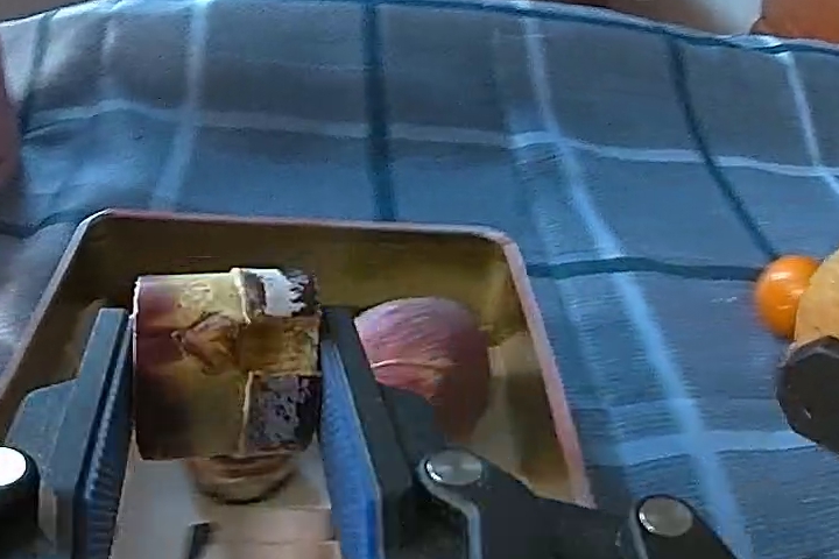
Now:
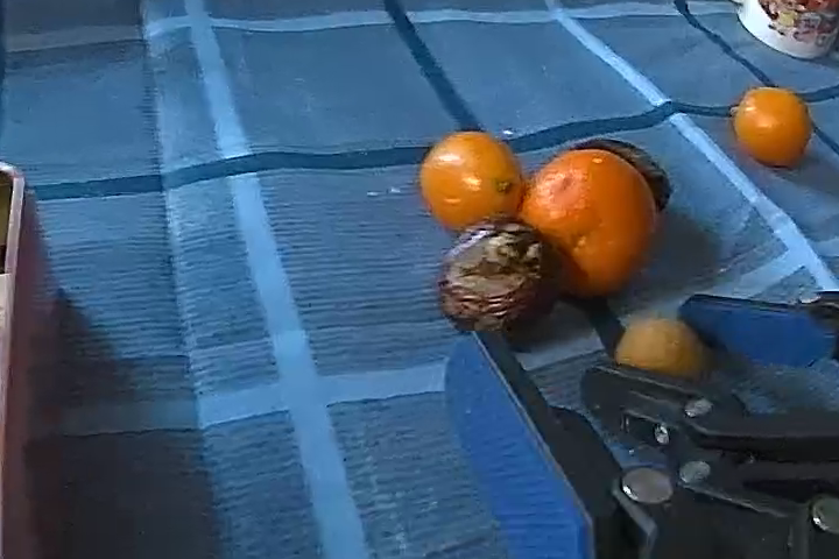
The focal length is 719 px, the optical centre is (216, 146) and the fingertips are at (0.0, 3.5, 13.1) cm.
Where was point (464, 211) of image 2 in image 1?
[791, 317]
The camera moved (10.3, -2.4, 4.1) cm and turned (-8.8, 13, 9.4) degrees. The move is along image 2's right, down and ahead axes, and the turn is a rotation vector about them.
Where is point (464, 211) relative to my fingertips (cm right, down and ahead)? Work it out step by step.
Same point in image 1: (791, 317)
Lens distortion: too large to triangulate
Depth: about 22.8 cm
Right of the camera: about 8.2 cm
Down from the camera: about 2.2 cm
From the fingertips = (right, down, depth) - fingertips = (8.2, 2.2, 22.8) - (0.0, 3.5, 13.1) = (8.2, -1.3, 9.7) cm
Would closing now pinch that exact spot? no
